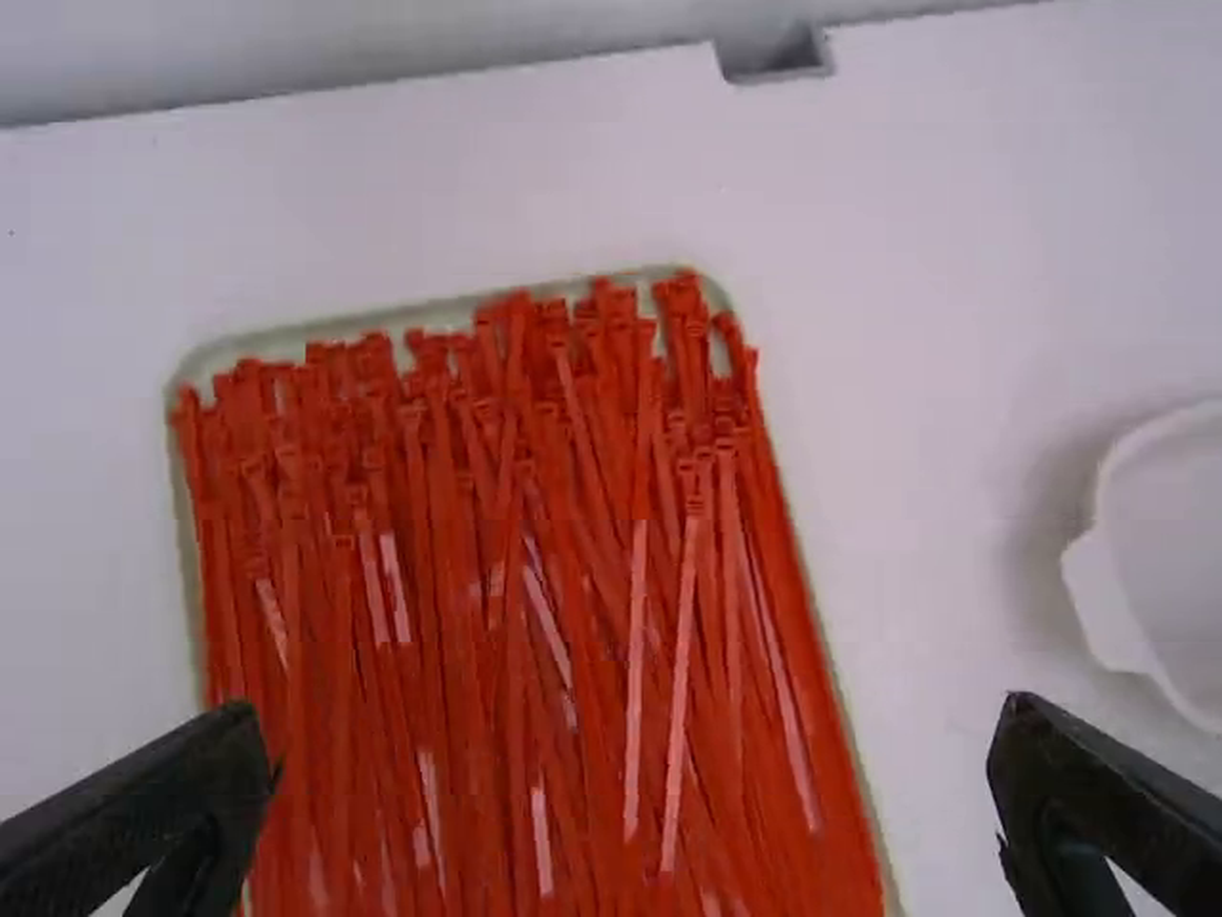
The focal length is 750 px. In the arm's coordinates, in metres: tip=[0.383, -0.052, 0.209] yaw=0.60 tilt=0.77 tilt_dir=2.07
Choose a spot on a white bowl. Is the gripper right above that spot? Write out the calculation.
White bowl: at (1146, 516)
Where the gripper would land: (579, 711)
Offset right in the image ≈ 0.283 m
Offset up in the image ≈ 0.090 m
Image right, in the arm's axes = (cos(yaw), sin(yaw)) = (cos(0.60), sin(0.60)) = (0.825, 0.565)
Image up, in the arm's axes = (-sin(yaw), cos(yaw)) = (-0.565, 0.825)
Move = offset right × image right + offset up × image up = 0.283 × (0.825, 0.565) + 0.090 × (-0.565, 0.825) = (0.183, 0.234) m
Target = tip + move = (0.383, -0.052) + (0.183, 0.234) = (0.566, 0.182) m
Length of the move = √(0.183² + 0.234²) = 0.297 m
Lined up (within 0.02 m)? 0.297 ≥ 0.02, so no
